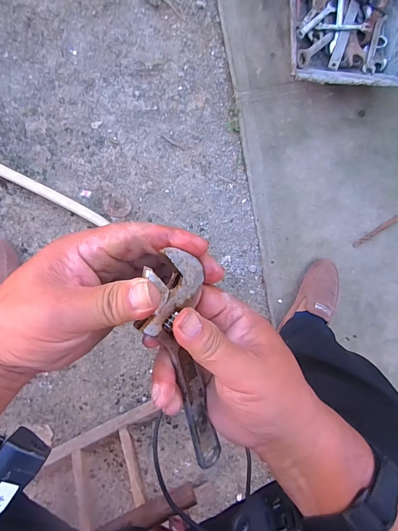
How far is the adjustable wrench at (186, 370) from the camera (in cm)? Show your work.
Edge pixels: (176, 248), (198, 465)
Physical span across the view: about 15.7 cm
Apparent span = sqrt((198 - 176)^2 + (465 - 248)^2) = 218 px
Focal length: about 320 px
Depth = focal length * physical span / apparent span = 320 * 15.7 / 218 = 23.0 cm
